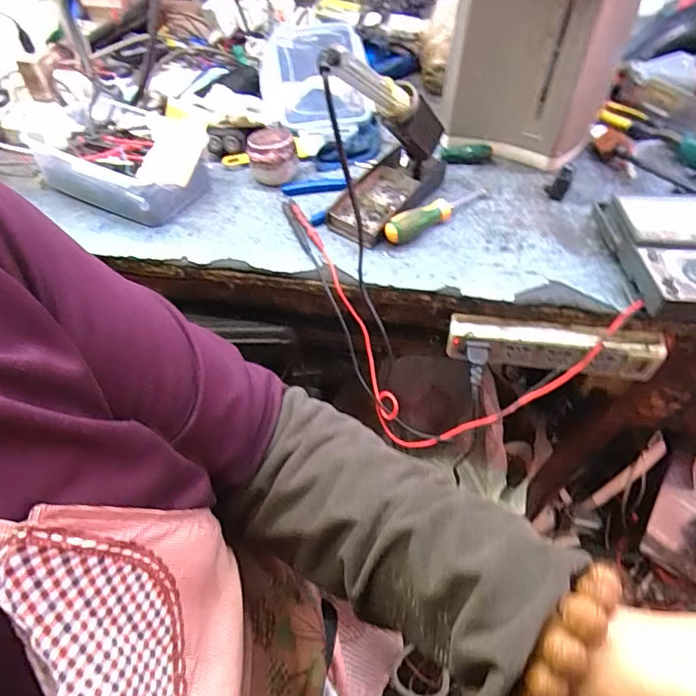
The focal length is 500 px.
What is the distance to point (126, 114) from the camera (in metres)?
0.666

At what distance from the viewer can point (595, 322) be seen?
52.2 cm

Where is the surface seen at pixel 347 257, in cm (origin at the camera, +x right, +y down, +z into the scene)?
(-0.1, -9.9, 55.5)

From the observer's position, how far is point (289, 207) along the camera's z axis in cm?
61.1

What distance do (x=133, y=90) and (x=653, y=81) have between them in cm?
77.9

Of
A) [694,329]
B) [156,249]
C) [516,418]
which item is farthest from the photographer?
[516,418]

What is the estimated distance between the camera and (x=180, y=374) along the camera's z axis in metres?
0.277

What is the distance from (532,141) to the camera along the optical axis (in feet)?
2.181

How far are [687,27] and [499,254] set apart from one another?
0.640m

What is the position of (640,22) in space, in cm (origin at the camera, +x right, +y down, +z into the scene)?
(49.1, -54.7, 86.0)

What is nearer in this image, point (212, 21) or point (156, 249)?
point (156, 249)

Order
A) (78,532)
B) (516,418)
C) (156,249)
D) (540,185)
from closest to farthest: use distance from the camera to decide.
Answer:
(78,532) < (156,249) < (540,185) < (516,418)

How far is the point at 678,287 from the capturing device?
1.546ft

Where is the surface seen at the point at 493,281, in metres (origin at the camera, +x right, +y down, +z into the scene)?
(0.154, -0.070, 0.540)

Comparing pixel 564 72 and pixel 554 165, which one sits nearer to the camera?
pixel 564 72

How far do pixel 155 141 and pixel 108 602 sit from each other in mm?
576

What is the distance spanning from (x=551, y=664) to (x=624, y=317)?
37.1 cm

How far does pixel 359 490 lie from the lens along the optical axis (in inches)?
11.86

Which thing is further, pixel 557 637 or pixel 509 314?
pixel 509 314

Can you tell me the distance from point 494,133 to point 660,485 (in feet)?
2.730

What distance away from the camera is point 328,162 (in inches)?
26.63

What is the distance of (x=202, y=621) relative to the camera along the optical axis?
26.6 centimetres

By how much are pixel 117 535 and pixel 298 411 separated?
141mm
